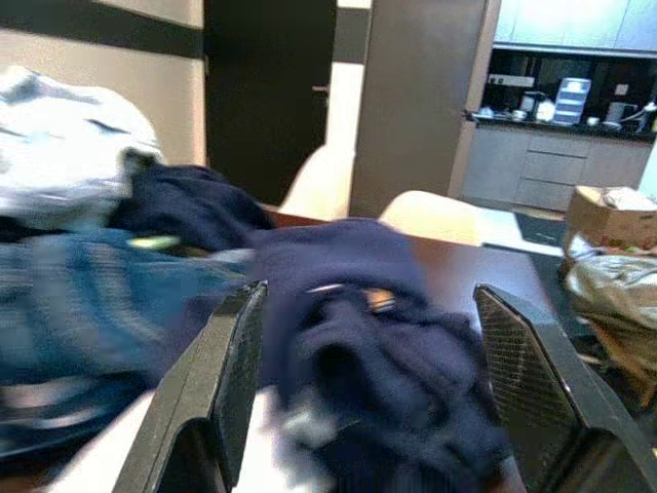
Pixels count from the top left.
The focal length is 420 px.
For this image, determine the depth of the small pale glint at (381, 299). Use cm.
21.4 cm.

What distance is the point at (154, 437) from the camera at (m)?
0.063 m.

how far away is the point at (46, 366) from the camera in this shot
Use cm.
22.9 cm.

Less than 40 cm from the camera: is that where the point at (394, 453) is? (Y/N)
Y.

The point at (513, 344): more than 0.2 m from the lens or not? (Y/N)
N.

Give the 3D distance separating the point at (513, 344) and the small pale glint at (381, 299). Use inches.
5.0 in.

